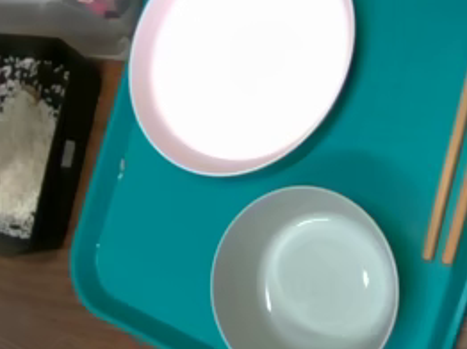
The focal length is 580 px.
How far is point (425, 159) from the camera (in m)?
0.36
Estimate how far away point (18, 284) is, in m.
0.52
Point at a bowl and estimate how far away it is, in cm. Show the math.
Pixel: (305, 276)
Edge pixels: (211, 289), (398, 289)
Apparent size = 398 − 211 = 187 px
Physical size ≈ 11.8 cm
Distance from the camera = focal length × physical size / apparent size = 580 × 11.8 / 187 = 36.6 cm
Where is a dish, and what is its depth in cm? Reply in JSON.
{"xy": [246, 27], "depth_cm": 43.2}
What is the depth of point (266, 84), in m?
0.42
